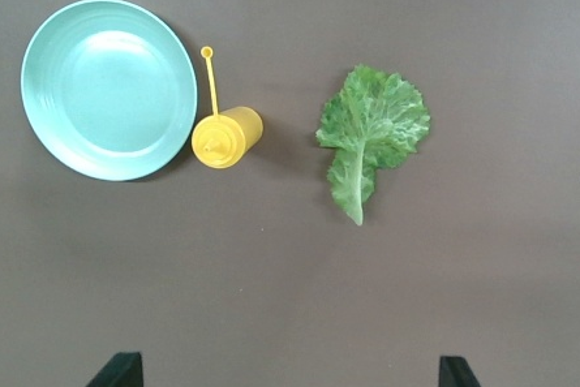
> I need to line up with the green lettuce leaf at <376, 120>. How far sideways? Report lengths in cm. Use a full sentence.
Centering the tool tip on the green lettuce leaf at <376, 120> calls for a sideways translation of 7 cm right.
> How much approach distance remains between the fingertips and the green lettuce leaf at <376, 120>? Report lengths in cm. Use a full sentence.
The fingertips would come level with the green lettuce leaf at <376, 120> after a forward move of 41 cm.
